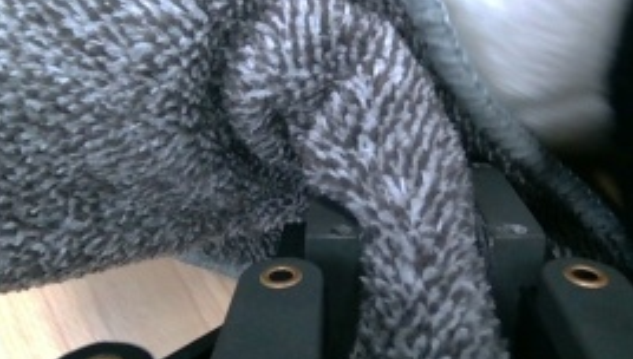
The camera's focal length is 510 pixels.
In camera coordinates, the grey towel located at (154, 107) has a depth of 3 inches.
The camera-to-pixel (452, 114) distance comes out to 4 inches.
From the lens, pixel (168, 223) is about 4 inches away.
